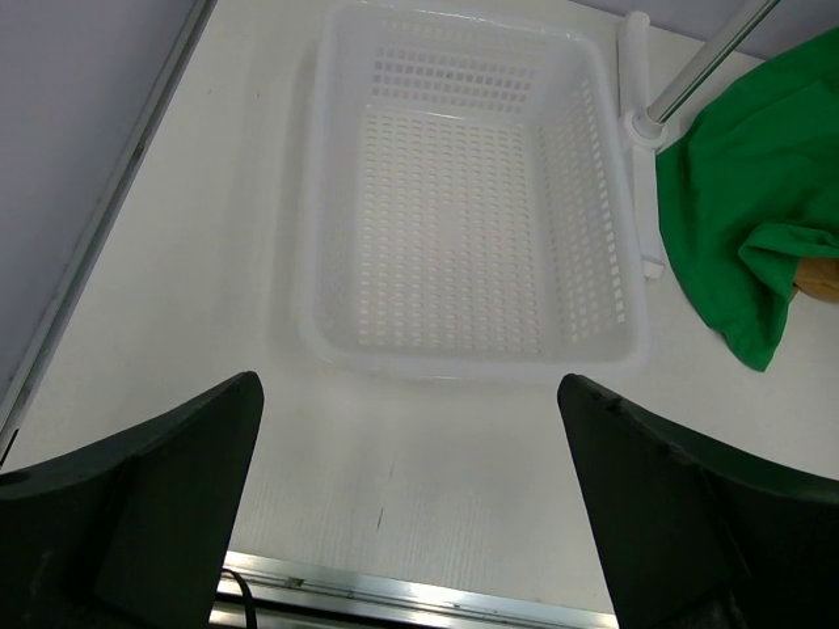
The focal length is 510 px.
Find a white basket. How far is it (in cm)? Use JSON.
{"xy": [469, 241], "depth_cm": 50.2}
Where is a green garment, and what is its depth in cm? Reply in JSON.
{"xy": [750, 180], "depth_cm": 55.1}
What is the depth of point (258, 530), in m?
0.387
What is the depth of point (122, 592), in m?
0.079
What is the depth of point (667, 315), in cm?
52.0
